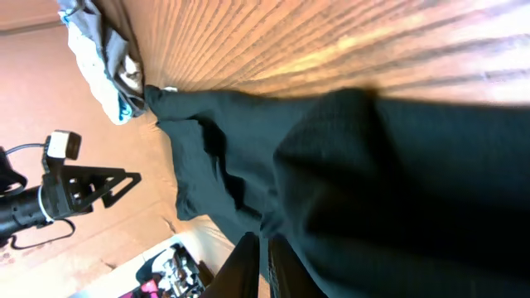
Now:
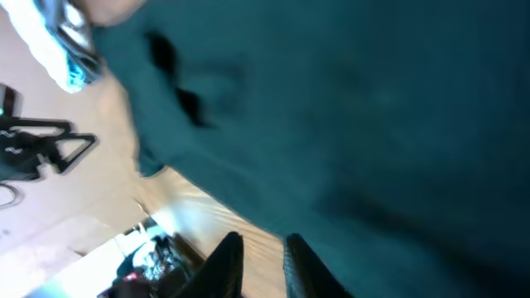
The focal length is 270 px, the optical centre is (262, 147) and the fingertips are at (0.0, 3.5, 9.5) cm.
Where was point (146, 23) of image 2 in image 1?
[201, 110]
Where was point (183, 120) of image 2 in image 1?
[228, 200]
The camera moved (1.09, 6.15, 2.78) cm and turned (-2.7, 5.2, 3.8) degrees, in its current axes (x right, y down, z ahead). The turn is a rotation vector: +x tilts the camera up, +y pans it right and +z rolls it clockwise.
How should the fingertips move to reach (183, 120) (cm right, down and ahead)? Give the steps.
In image 1: (228, 200)
Lens distortion: small
Corrected for the turn = (228, 200) rotated by (2.7, -5.2, -3.8) degrees = (206, 191)
Disparity in y = 191 - 120 = 71 px
Pixels from centre = 191 - 147 = 44 px
Depth = (focal length · move down - pixels from centre · move ahead) / disparity = (270 · 6.15 - 44 · 2.78) / 71 = (1660.5 - 122.32) / 71 = 1538.18 / 71 = 21.7 cm
Right of the camera = (x - centre x) · depth / focal length = (183 - 262) · 21.7 / 270 = -6.3 cm
Down from the camera = (y - centre y) · depth / focal length = (120 - 147) · 21.7 / 270 = -2.2 cm
Offset = (right, down, depth) - fingertips = (-6.3, -2.2, 21.7) - (0.0, 3.5, 9.5) = (-6.3, -5.7, 12.2) cm
Would closing now pinch that exact spot? no
